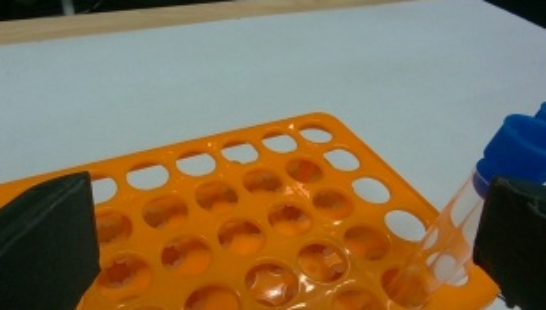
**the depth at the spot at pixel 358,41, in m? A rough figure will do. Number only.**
0.43

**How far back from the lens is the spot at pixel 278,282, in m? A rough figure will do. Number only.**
0.14

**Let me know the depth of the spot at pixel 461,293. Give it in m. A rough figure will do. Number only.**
0.14

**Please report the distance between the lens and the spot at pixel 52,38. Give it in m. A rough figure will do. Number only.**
0.37

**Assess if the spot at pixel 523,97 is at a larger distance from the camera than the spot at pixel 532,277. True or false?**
True.

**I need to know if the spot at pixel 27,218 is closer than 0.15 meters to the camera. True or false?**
True.

